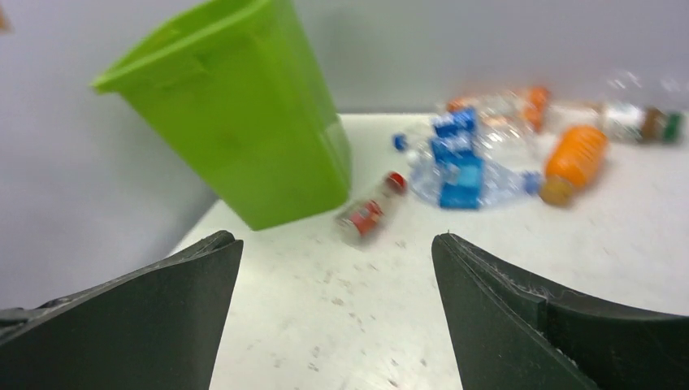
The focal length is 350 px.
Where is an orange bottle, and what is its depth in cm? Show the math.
Pixel: (575, 162)
Edge pixels: (551, 203), (595, 128)
Apparent size = sqrt((595 - 551)**2 + (203 - 128)**2) = 87 px
Real size ~ 12.6 cm
Depth = focal length * real size / apparent size = 350 * 12.6 / 87 = 50.7 cm
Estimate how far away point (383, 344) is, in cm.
46.6
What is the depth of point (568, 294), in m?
0.08
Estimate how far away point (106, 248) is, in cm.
73.0
